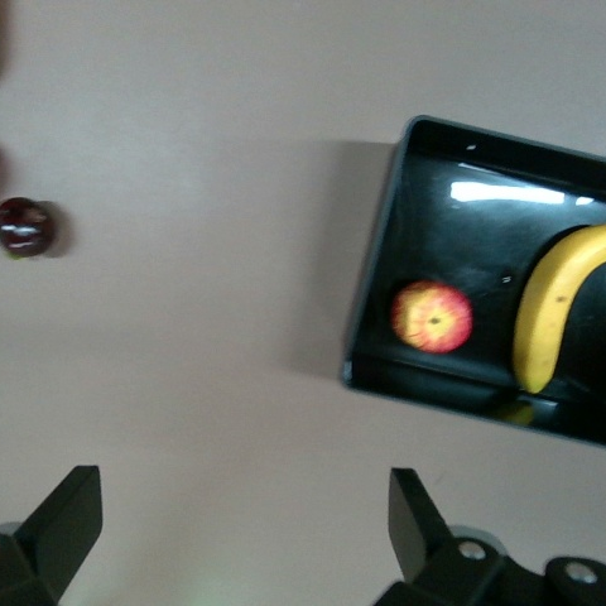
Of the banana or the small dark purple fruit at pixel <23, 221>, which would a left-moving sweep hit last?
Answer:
the small dark purple fruit
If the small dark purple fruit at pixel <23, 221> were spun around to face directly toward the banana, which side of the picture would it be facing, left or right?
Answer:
right
